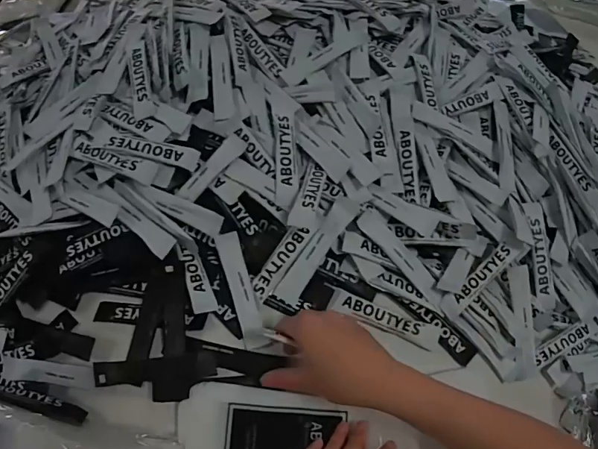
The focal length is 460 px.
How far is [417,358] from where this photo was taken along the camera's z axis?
440 mm

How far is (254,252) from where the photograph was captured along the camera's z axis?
18.20 inches

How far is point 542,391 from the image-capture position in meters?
0.409

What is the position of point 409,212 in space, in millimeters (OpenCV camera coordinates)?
(113, -14, 460)

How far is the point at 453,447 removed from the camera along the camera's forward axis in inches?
11.56

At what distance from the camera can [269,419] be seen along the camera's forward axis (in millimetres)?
363

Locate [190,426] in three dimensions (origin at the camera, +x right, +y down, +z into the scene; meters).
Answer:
(-0.094, 0.175, 0.364)

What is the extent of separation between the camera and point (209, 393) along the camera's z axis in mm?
376

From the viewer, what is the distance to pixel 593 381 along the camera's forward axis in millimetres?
399

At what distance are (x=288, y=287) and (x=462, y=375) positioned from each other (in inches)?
7.90

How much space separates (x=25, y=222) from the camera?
1.440 feet

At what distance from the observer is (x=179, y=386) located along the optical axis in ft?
1.261

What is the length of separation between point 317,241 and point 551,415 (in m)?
0.313

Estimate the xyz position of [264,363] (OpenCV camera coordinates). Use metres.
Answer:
(-0.032, 0.131, 0.418)

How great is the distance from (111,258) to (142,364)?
0.117m
